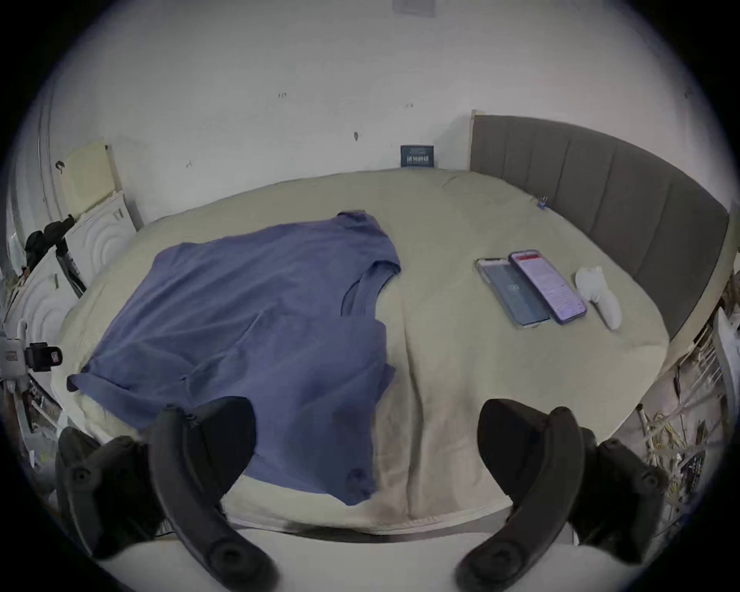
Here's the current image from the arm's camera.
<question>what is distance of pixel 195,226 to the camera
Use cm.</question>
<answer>about 62.6 cm</answer>
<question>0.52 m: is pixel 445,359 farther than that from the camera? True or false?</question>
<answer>false</answer>
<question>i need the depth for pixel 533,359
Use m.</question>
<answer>about 0.207 m</answer>
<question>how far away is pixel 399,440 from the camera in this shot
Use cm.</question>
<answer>about 16.9 cm</answer>
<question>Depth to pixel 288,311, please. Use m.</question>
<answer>about 0.277 m</answer>
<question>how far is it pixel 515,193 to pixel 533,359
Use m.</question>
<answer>about 0.593 m</answer>
